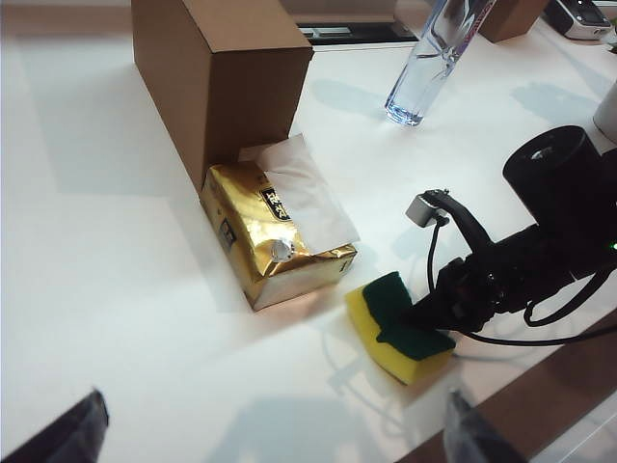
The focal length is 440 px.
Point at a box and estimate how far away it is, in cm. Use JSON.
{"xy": [224, 65], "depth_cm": 34.3}
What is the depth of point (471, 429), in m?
0.09
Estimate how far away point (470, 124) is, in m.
0.71
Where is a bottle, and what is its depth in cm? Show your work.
Position in the image: (455, 21)
Edge pixels: (417, 43), (454, 66)
Apparent size = sqrt((454 - 417)^2 + (66 - 43)^2) = 44 px
Real size: about 5.6 cm
Distance = focal length * real size / apparent size = 440 * 5.6 / 44 = 56.0 cm
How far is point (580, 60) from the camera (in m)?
1.02
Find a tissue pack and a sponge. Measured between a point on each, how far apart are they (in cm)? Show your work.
Tissue pack: pixel (275, 265), depth: about 37.1 cm
Sponge: pixel (410, 352), depth: about 38.8 cm
Offset in the image plane: about 14.2 cm
Depth offset = 38.8 - 37.1 = 1.7 cm
Total distance = sqrt(offset in the image plane^2 + depth offset^2) = sqrt(14.2^2 + 1.7^2) = 14.3 cm
